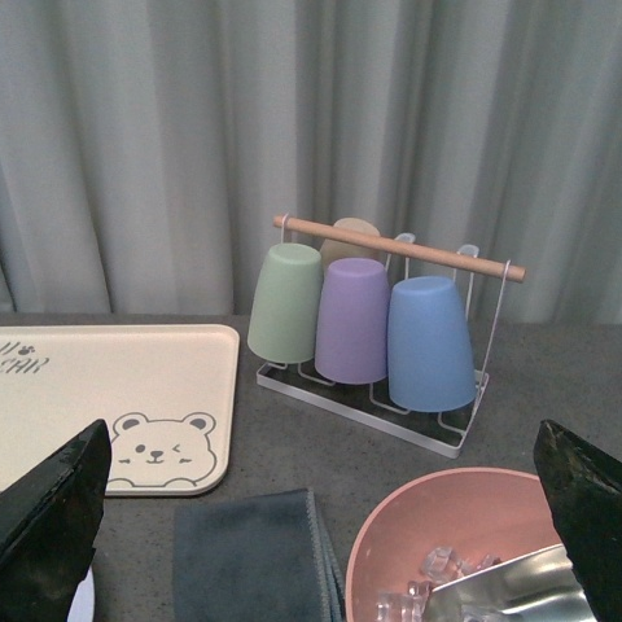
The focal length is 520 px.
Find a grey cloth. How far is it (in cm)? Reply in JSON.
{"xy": [253, 557], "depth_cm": 39.1}
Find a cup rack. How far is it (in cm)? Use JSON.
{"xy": [441, 433], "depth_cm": 50.5}
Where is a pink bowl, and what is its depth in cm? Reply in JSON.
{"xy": [472, 511], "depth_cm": 35.7}
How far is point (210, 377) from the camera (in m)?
0.600
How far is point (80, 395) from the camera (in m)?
0.574
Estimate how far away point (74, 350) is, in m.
0.653
